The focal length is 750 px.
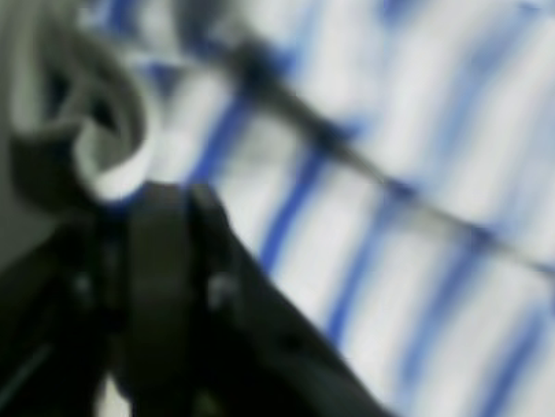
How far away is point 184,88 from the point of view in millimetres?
139

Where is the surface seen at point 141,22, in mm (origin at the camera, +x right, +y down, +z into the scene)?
(-25, -33, 133)

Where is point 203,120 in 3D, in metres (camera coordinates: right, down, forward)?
(-0.014, -0.016, 0.139)

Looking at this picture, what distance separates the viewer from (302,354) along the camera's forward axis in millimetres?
83

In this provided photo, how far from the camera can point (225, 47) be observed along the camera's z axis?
5.49 inches

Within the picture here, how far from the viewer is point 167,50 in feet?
0.45

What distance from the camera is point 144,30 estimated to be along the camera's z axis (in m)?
0.13

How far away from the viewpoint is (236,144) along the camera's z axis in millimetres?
139

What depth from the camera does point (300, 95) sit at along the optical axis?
0.14 meters

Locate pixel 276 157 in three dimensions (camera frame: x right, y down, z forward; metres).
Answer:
(-0.001, -0.009, 0.140)

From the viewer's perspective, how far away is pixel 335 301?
0.14m

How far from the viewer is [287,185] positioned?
0.14 meters
